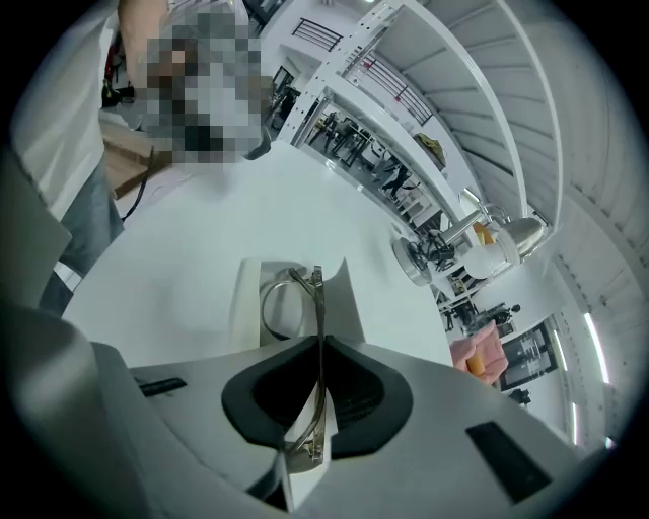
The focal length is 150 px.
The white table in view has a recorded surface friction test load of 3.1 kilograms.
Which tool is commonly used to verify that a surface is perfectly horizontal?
A spirit level
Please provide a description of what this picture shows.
A wide-angle view from a gripper shows a white tabletop with a person standing beside it, in a bright indoor space with a pink armchair and white structural beams in the background.
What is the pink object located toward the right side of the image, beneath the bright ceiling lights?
A pink armchair
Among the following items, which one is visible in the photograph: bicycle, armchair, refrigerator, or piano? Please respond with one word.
Armchair
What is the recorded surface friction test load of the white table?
The recorded surface friction test load of the white table is 3.1 kilograms.
Checking: how far is the point at (x=248, y=294) from my camera right now? (Unit: meters) Round it.
Maybe 0.12 m.
